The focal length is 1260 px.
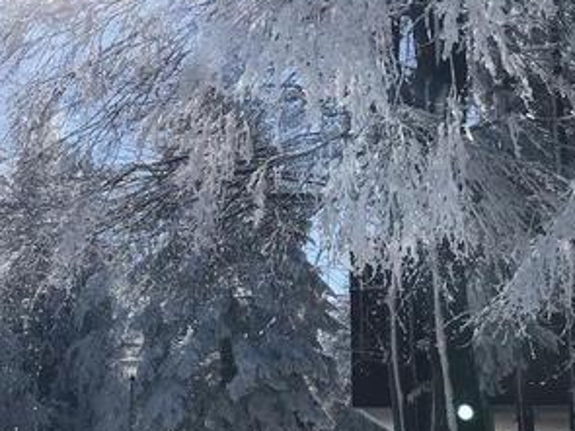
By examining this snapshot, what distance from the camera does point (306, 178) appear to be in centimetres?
1494

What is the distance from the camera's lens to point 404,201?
431 inches

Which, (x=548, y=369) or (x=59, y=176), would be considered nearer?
(x=59, y=176)

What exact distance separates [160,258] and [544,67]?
6024 mm

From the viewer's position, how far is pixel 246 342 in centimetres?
3539

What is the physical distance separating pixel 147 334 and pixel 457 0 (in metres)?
28.4

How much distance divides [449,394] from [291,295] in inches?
779

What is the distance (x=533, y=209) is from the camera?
13386 mm

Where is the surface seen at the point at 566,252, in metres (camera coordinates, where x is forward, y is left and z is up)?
(10.37, -2.28, -0.30)

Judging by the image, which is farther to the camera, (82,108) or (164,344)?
(164,344)

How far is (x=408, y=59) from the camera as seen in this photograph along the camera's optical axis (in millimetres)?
14810

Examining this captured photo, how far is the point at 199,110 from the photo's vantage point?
13.7 meters

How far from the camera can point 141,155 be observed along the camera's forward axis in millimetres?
15255

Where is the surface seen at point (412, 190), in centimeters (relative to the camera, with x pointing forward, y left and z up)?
(1097, -108, 22)

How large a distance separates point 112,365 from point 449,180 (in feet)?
104

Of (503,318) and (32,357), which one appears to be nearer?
(503,318)

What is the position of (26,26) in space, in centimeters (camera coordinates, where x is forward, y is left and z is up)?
(1362, 286, 207)

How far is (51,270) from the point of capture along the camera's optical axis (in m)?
15.7

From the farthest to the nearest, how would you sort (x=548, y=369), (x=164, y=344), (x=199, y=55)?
(x=164, y=344) > (x=548, y=369) > (x=199, y=55)

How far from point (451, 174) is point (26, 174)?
699cm

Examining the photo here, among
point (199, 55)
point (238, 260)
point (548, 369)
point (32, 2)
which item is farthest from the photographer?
point (548, 369)

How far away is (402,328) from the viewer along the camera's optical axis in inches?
953

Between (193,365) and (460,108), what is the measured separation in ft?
77.3
